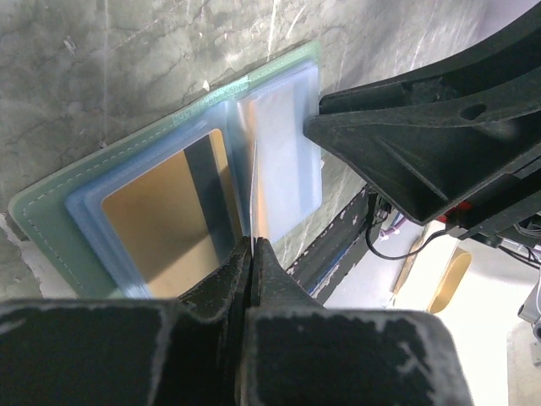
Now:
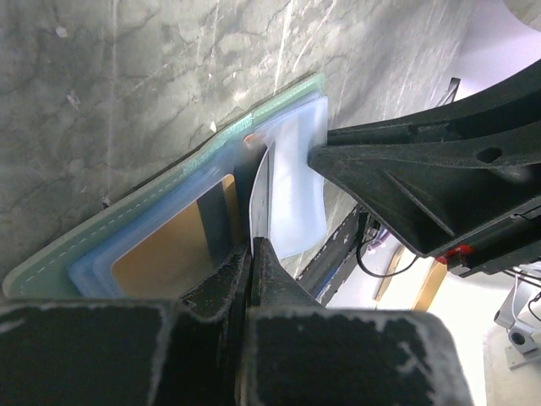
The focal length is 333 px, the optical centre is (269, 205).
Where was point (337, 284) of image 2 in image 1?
[347, 267]
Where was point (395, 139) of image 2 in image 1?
[389, 105]
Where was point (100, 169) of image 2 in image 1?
[97, 114]
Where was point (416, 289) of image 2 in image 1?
[436, 281]
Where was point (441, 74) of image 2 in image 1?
hidden
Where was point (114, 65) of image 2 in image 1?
[107, 16]
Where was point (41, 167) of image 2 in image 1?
[43, 105]
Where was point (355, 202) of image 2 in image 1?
[361, 180]
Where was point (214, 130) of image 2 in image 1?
[207, 89]
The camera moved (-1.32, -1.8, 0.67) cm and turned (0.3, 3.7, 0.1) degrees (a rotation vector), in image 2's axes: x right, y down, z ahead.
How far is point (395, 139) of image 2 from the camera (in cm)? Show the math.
In image 1: (389, 105)
Lens distortion: small
Corrected for the turn = (389, 105) rotated by (-0.3, -3.7, -0.1) degrees = (365, 109)
Shift in x = 365 - 395 = -30 px
Pixels from centre = 365 - 269 = 96 px
Depth = (focal length × move right - pixels from centre × move ahead) / shift = (333 × (-1.32) - 96 × 0.67) / (-30) = (-439.56 - 64.32) / (-30) = -503.88 / (-30) = 16.8 cm
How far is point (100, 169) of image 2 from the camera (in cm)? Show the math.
In image 1: (97, 114)
Lens distortion: small
Corrected for the turn = (97, 114) rotated by (-0.3, -3.7, -0.1) degrees = (69, 113)
Shift in y = 113 - 169 = -56 px
Pixels from centre = 113 - 205 = -92 px
Depth = (focal length × move down - pixels from centre × move ahead) / shift = (333 × (-1.8) - (-92) × 0.67) / (-56) = (-599.4 - (-61.64)) / (-56) = -537.76 / (-56) = 9.6 cm
